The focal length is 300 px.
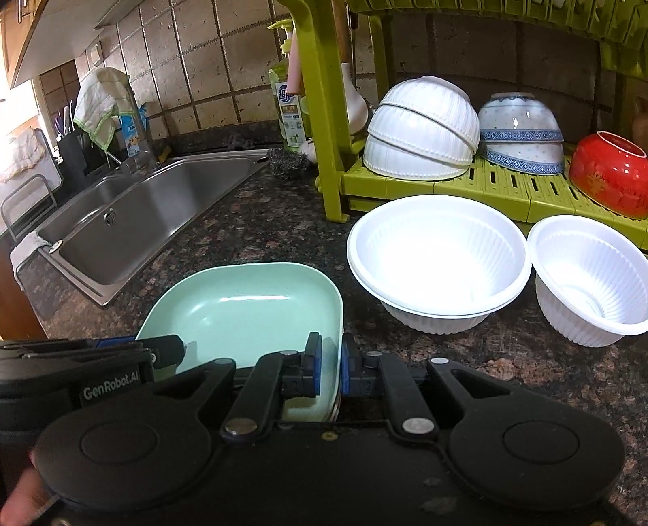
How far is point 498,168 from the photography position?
290 millimetres

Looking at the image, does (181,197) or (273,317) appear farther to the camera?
(181,197)

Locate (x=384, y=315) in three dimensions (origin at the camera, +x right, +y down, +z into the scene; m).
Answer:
(0.041, 0.039, 0.230)

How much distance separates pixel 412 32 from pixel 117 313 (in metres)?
0.596

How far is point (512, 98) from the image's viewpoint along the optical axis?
0.868 feet

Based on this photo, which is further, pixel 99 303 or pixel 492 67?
pixel 492 67

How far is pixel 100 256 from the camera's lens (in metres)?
0.574

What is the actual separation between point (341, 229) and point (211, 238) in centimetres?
16.5

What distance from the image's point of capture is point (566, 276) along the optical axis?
0.686ft

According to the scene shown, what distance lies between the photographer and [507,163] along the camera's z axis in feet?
0.939

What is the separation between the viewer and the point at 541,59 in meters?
0.314

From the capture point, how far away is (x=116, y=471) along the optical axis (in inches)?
1.32

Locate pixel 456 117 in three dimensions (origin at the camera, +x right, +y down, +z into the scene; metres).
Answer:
(0.120, -0.142, 0.247)

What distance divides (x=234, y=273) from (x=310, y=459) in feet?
0.518

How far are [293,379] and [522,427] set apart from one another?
68mm

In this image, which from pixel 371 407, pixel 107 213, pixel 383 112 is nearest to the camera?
pixel 371 407

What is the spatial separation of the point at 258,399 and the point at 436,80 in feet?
1.041

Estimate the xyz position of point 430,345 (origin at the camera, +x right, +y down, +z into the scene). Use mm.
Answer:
(71, 58, 203)

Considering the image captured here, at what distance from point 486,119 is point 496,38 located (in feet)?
0.710

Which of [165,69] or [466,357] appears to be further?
[165,69]

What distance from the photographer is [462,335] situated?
8.03 inches

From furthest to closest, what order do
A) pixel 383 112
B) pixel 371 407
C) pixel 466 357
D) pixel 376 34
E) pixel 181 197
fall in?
pixel 181 197 > pixel 376 34 > pixel 383 112 > pixel 466 357 > pixel 371 407

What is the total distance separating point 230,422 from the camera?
0.180 feet
